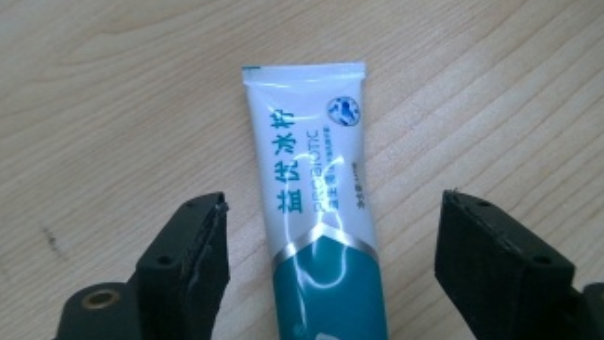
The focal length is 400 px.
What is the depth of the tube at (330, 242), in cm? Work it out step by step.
True size ~ 3.4 cm
Edge pixels: (270, 248), (374, 239)
Size in pixels = sqrt((374 - 270)**2 + (248 - 239)**2) = 104 px
Distance from the camera = focal length * true size / size in pixels = 400 * 3.4 / 104 = 13.1 cm
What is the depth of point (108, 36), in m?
0.172
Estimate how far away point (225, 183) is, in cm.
15.6
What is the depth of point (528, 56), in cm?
15.7
